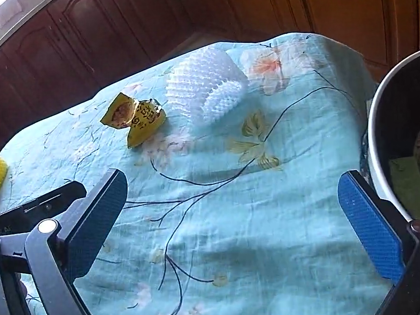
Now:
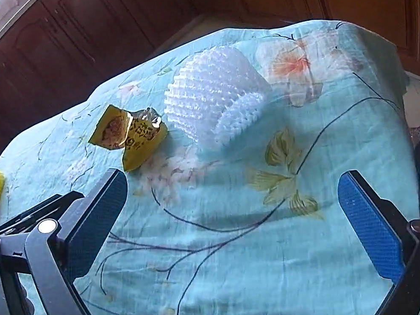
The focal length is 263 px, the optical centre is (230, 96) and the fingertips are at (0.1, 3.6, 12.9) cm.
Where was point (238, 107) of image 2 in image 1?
[222, 91]
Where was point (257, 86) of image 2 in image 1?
[237, 76]
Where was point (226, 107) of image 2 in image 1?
[213, 89]
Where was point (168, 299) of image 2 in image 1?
[158, 242]
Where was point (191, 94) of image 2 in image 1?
[187, 80]
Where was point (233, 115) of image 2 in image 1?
[218, 98]
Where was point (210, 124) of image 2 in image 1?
[200, 101]
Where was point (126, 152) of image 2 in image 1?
[131, 130]
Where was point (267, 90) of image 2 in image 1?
[245, 81]
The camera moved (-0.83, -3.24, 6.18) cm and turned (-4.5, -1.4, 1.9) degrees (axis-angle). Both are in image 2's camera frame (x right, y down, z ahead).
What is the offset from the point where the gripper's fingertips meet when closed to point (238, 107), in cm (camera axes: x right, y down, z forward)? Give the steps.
In image 1: (222, 91)
Lens distortion: small
Corrected for the turn = (222, 91) rotated by (4.5, 1.4, -1.9) degrees = (228, 70)
Parallax in y = 70 - 107 = -37 px
Pixels from centre = 70 - 96 = -26 px
Depth = (focal length * move down - pixels from centre * move ahead) / parallax = (263 * (-3.24) - (-26) * 6.18) / (-37) = (-852.12 - (-160.68)) / (-37) = -691.44 / (-37) = 18.7 cm
Right of the camera = (x - centre x) * depth / focal length = (238 - 230) * 18.7 / 263 = 0.6 cm
Down from the camera = (y - centre y) * depth / focal length = (107 - 96) * 18.7 / 263 = 0.8 cm
From the fingertips = (right, down, depth) - fingertips = (0.6, 0.8, 18.7) - (0.1, 3.6, 12.9) = (0.5, -2.8, 5.8) cm
Between the fingers? no
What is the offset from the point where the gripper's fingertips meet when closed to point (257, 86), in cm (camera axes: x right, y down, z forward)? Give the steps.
In image 1: (237, 76)
Lens distortion: small
Corrected for the turn = (237, 76) rotated by (4.5, 1.4, -1.9) degrees = (243, 55)
Parallax in y = 55 - 86 = -31 px
Pixels from centre = 55 - 96 = -41 px
Depth = (focal length * move down - pixels from centre * move ahead) / parallax = (263 * (-3.24) - (-41) * 6.18) / (-31) = (-852.12 - (-253.38)) / (-31) = -598.74 / (-31) = 19.3 cm
Right of the camera = (x - centre x) * depth / focal length = (257 - 230) * 19.3 / 263 = 2.0 cm
Down from the camera = (y - centre y) * depth / focal length = (86 - 96) * 19.3 / 263 = -0.7 cm
From the fingertips = (right, down, depth) - fingertips = (2.0, -0.7, 19.3) - (0.1, 3.6, 12.9) = (1.9, -4.3, 6.4) cm
Between the fingers? no
